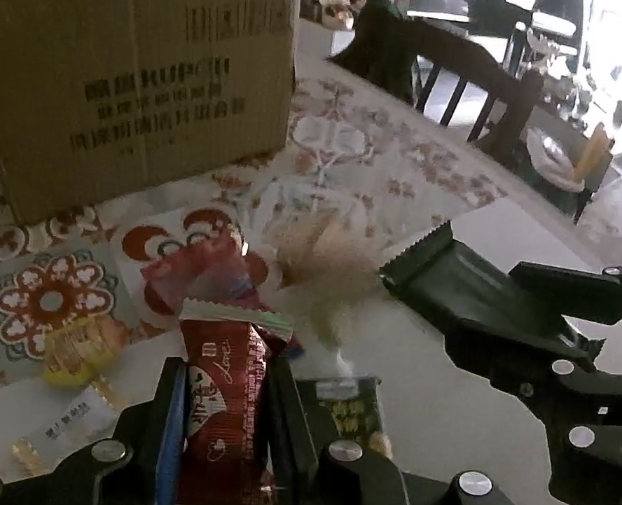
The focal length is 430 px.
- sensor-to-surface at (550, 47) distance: 1.69 m
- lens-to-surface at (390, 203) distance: 0.33 m
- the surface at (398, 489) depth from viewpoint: 0.07 m
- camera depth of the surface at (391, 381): 0.21 m
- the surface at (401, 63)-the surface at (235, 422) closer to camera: the surface at (235, 422)
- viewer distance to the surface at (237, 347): 0.11 m
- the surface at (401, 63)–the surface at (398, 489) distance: 0.74 m
